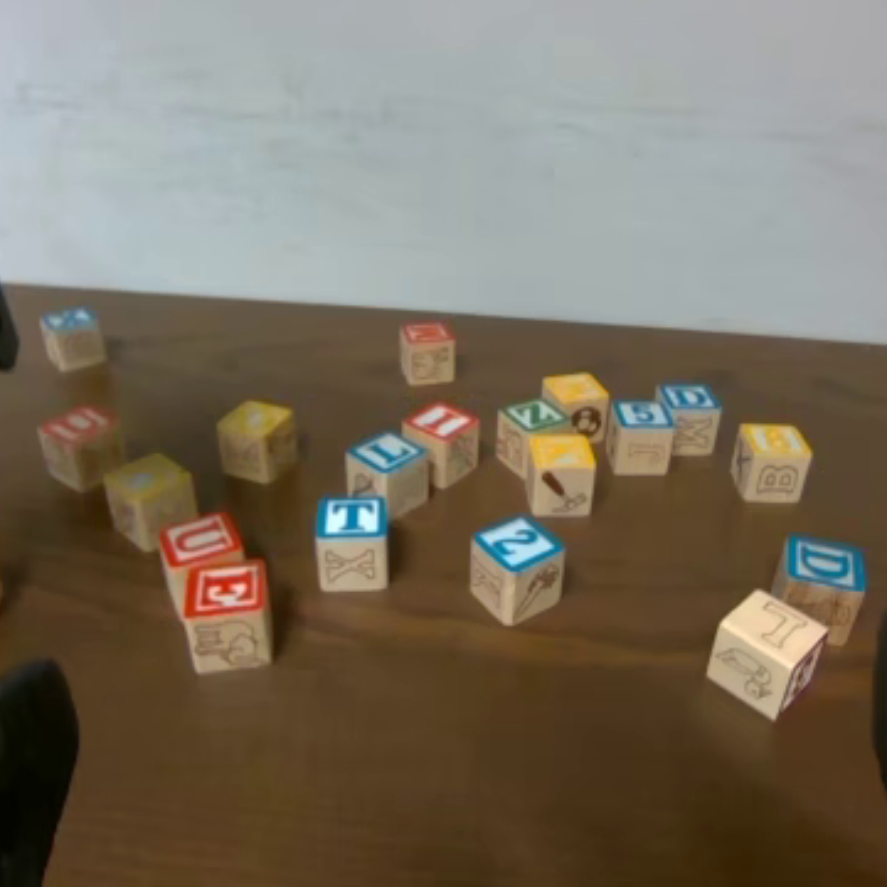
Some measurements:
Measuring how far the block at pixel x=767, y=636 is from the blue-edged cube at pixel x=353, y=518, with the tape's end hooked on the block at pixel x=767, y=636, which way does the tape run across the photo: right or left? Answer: left
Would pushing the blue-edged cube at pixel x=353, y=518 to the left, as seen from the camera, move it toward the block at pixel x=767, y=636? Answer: no
